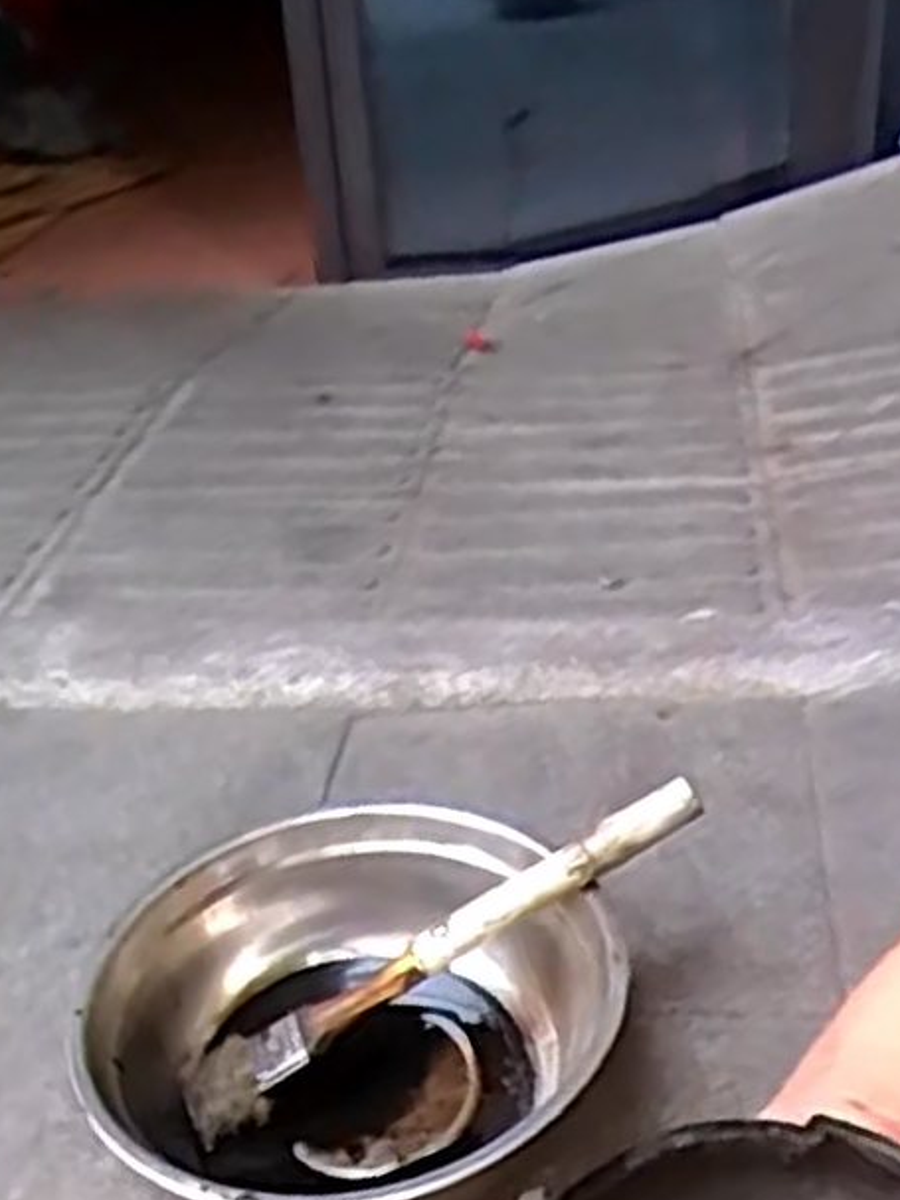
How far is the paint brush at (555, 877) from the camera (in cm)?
67.4
